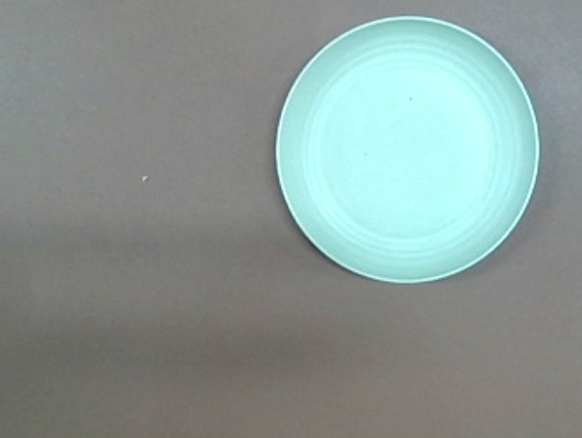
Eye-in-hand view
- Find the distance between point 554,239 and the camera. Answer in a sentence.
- I'd say 59.2 centimeters.
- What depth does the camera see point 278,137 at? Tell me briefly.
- Maybe 61.0 centimeters.
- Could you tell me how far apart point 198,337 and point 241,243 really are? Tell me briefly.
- Looks like 9.9 centimeters.
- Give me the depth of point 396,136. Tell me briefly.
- Estimated at 60.4 centimeters.
